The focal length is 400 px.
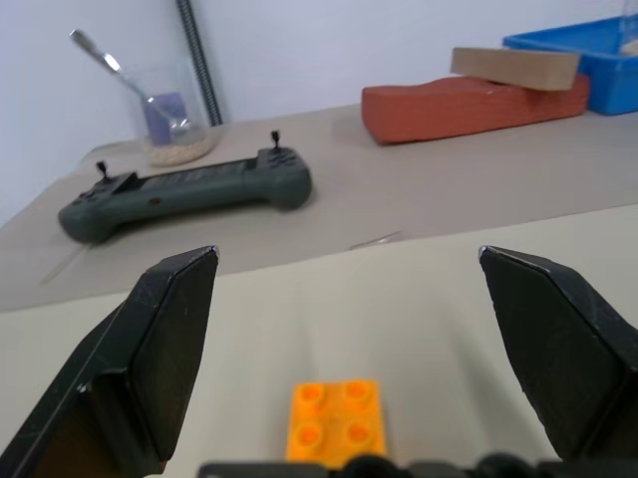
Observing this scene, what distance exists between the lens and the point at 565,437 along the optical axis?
0.070 meters

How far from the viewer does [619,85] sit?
394 mm

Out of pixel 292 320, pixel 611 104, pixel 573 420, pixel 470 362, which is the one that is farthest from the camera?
pixel 611 104

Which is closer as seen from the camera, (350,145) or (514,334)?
(514,334)

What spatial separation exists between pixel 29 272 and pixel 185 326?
349 millimetres

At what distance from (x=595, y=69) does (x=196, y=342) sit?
0.493 meters

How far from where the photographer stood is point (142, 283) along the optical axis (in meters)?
0.074

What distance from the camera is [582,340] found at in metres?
0.065

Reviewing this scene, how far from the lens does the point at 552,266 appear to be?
7.8cm

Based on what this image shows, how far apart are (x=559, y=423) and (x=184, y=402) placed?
0.071 m

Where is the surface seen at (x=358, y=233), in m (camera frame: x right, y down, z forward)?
(0.030, -0.006, 0.303)

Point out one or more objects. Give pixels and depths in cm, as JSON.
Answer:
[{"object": "orange cube", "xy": [337, 422], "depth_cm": 13.4}]

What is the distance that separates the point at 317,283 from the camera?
257 mm

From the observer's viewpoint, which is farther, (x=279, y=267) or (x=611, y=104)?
(x=611, y=104)

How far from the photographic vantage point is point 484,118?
0.421 meters

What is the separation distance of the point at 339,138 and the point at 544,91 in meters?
0.230

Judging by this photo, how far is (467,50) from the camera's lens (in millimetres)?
504

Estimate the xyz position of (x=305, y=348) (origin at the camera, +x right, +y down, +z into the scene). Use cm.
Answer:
(-0.7, 5.7, 20.9)
